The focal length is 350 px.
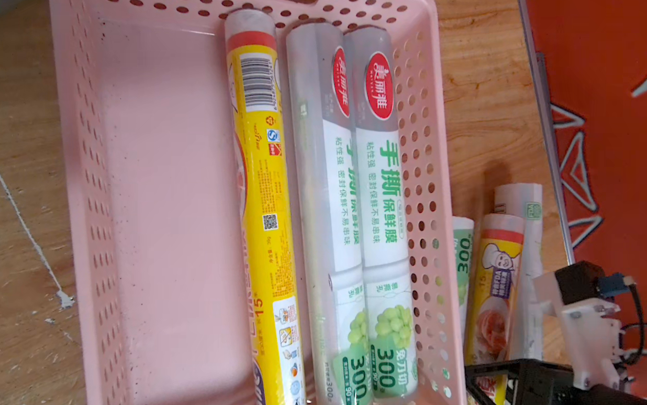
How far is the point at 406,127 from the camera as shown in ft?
1.033

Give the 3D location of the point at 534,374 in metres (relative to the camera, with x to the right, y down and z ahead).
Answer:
(0.176, 0.134, 0.280)

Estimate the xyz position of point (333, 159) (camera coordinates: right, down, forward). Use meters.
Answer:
(0.008, -0.031, 0.281)

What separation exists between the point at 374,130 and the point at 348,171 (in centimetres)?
4.1

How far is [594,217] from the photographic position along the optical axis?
0.515 m

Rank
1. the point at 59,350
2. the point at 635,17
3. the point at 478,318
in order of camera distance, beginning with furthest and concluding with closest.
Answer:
1. the point at 635,17
2. the point at 478,318
3. the point at 59,350

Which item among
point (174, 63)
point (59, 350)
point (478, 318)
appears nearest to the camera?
point (59, 350)

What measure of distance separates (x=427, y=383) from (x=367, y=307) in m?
0.093

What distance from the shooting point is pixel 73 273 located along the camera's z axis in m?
0.242

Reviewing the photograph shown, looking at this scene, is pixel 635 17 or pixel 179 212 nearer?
pixel 179 212

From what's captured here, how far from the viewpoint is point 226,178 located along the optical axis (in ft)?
0.949

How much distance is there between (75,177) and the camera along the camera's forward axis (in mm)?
182

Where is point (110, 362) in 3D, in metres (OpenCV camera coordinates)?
(-0.126, 0.089, 0.201)

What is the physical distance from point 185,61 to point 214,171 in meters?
0.081

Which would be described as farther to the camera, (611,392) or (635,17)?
(635,17)

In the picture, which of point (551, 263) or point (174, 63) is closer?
point (174, 63)

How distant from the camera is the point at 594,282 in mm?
290

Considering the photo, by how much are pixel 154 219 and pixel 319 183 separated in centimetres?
12.7

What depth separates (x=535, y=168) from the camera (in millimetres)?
461

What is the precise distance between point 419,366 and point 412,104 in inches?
8.63

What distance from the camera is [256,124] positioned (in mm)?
264

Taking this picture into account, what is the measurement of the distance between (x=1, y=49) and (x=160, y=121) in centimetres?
9.9

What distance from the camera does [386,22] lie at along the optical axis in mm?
308
